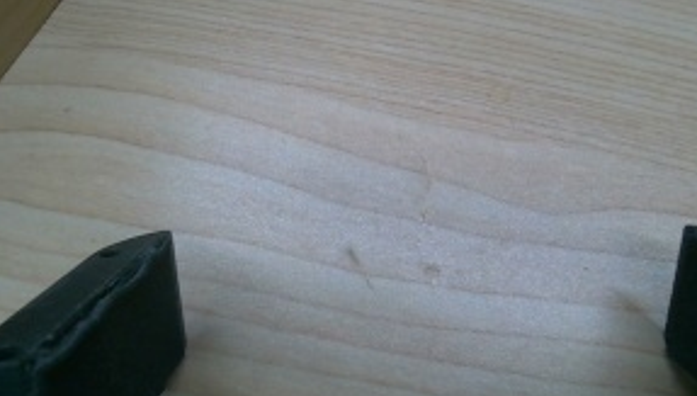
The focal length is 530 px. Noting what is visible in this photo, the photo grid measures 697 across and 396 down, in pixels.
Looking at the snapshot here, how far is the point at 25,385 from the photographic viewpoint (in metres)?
0.053

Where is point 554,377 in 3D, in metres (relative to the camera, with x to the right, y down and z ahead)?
(0.037, 0.032, 0.091)

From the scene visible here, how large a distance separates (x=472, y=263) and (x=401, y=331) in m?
0.020

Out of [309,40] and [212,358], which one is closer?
[212,358]

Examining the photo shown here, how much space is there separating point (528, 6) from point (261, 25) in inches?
2.74

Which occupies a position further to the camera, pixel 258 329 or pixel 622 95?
pixel 622 95

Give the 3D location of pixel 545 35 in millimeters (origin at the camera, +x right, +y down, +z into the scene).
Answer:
(50, -41, 132)

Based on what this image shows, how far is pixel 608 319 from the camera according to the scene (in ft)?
0.315

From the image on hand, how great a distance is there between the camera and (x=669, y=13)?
0.133 metres

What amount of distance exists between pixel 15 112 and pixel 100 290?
3.22 inches

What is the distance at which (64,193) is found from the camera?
0.115 m

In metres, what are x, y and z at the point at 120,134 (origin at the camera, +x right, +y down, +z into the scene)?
(-0.051, -0.014, 0.122)

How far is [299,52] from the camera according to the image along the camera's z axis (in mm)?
132

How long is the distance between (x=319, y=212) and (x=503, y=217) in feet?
0.125

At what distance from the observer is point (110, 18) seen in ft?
0.463

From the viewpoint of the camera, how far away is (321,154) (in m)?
0.117

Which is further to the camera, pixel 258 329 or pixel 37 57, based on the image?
pixel 37 57

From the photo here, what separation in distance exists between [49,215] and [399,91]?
8.0cm

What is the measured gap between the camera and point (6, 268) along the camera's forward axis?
0.351ft

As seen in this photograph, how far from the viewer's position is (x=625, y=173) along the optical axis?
0.364 ft

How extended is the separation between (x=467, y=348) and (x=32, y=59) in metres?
0.123
